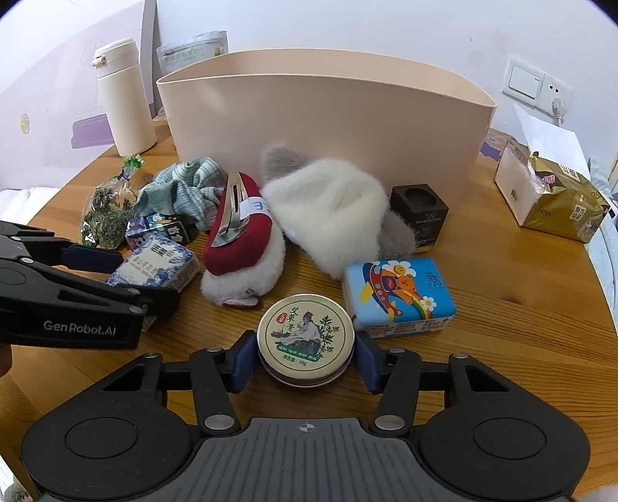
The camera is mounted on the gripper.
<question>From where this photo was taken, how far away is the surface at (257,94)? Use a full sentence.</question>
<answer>The depth of the surface at (257,94) is 17.3 cm.</answer>
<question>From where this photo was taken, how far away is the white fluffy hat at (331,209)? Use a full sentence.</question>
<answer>The depth of the white fluffy hat at (331,209) is 19.0 cm.</answer>
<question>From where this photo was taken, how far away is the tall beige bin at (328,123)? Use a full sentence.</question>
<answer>The depth of the tall beige bin at (328,123) is 18.3 cm.</answer>
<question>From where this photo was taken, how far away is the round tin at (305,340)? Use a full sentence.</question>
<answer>The depth of the round tin at (305,340) is 13.3 cm.</answer>
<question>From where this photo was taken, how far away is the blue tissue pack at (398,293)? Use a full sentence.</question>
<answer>The depth of the blue tissue pack at (398,293) is 16.6 cm.</answer>
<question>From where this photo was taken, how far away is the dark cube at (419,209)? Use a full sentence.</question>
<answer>The depth of the dark cube at (419,209) is 18.5 cm.</answer>
